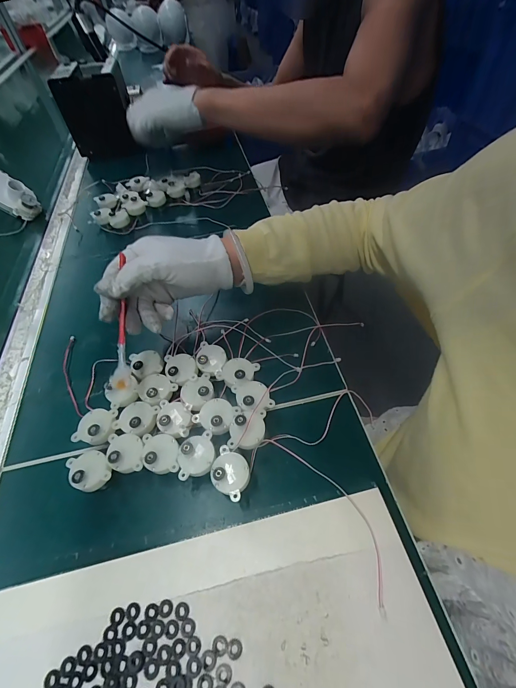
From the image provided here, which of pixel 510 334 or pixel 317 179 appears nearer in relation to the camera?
pixel 510 334

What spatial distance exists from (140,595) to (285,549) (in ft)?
0.374

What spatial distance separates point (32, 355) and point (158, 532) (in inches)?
10.53

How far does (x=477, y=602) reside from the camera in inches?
9.04

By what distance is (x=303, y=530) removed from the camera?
0.254 metres

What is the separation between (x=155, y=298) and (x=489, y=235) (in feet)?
0.940

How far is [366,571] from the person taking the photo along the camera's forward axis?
234 millimetres

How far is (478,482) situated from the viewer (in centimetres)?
20.2

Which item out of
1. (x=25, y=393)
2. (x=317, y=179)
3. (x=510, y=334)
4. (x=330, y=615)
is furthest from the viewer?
(x=317, y=179)

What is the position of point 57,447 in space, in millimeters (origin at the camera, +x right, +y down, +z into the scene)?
(-199, 102, 308)

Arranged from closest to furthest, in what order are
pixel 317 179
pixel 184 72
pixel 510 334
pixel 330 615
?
pixel 510 334 < pixel 330 615 < pixel 184 72 < pixel 317 179

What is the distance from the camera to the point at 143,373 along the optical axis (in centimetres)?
32.3

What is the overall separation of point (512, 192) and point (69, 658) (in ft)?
1.381

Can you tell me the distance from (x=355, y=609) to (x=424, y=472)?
0.114 metres

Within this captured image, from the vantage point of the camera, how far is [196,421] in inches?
11.43

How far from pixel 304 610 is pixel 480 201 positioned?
309 millimetres

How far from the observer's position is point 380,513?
0.257 meters

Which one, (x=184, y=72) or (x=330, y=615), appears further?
(x=184, y=72)

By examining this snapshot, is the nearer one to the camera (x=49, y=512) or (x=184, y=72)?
(x=49, y=512)

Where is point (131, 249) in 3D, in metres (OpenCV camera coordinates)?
(-0.118, -0.089, 0.291)

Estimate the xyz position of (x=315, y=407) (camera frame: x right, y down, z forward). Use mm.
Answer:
(59, 65, 318)

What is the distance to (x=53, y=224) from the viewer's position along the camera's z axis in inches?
21.58

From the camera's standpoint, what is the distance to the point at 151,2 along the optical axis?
4.095 feet
